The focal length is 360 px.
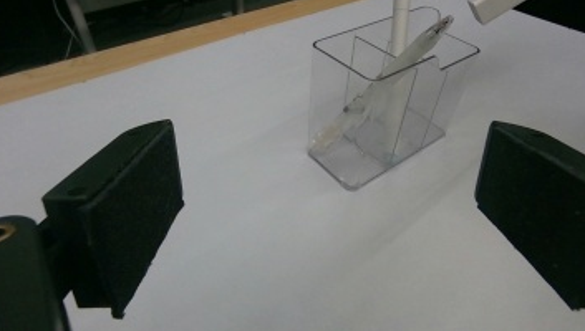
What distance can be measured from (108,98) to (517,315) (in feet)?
1.292

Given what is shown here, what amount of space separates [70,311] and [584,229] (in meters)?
0.249

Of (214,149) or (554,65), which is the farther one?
(554,65)

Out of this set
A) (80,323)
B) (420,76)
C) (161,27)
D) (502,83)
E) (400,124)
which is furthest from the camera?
(161,27)

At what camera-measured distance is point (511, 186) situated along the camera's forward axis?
0.284 feet

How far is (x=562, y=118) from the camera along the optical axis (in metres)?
0.357

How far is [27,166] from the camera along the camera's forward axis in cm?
30.1

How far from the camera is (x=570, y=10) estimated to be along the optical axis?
0.763 m

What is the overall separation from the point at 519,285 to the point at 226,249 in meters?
0.194

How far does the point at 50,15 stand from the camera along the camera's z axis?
152.3 centimetres

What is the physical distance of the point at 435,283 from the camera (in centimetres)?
23.0

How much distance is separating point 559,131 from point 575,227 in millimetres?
343

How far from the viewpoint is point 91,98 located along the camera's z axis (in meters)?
0.369

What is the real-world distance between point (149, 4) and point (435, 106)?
2.143 meters

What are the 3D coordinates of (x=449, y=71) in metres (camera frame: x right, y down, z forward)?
(0.117, -0.070, 0.262)

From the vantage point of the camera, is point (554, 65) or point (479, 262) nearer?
point (479, 262)

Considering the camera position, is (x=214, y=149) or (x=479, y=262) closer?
(x=479, y=262)

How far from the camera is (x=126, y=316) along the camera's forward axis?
0.215 m

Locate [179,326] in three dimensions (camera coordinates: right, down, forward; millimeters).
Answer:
(-65, 93, 211)

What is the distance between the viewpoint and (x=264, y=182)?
291 mm

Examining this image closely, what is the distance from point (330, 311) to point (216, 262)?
0.264 feet

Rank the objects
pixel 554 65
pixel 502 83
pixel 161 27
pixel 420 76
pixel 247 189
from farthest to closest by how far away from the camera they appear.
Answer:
pixel 161 27
pixel 554 65
pixel 502 83
pixel 247 189
pixel 420 76

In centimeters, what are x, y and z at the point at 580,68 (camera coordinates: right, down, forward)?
(35.6, -12.0, 42.7)
